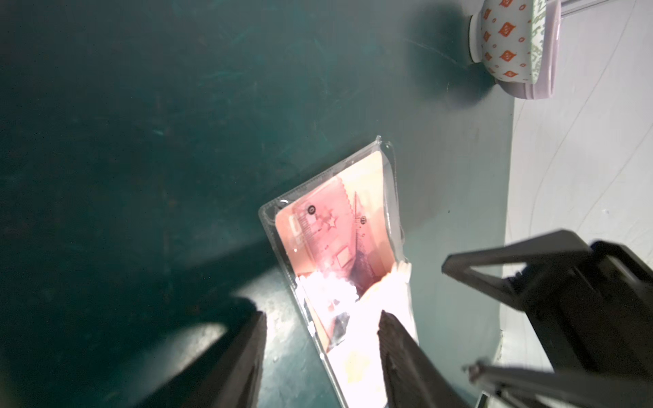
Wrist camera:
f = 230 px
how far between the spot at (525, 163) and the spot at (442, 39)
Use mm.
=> 522 mm
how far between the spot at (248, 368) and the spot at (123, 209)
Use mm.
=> 60 mm
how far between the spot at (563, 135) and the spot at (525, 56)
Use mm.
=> 433 mm
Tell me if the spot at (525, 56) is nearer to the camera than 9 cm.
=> no
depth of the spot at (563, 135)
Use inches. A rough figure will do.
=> It's 20 in away.
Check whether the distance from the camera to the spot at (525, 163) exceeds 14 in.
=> yes
